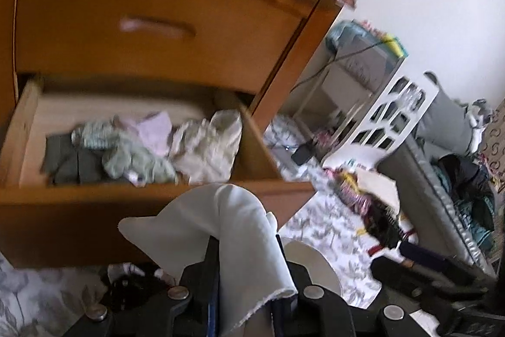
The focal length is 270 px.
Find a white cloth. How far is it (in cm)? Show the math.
Location: (203, 153)
Edge pixels: (171, 149), (239, 145)
Size in the image = √((239 - 171)² + (149 - 145)²) = 68 px
True size ≈ 10.2 cm
Depth = focal length · true size / size in the image = 270 · 10.2 / 68 = 40.5 cm
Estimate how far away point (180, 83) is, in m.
0.473
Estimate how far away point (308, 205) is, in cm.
70.6
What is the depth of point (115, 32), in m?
0.253
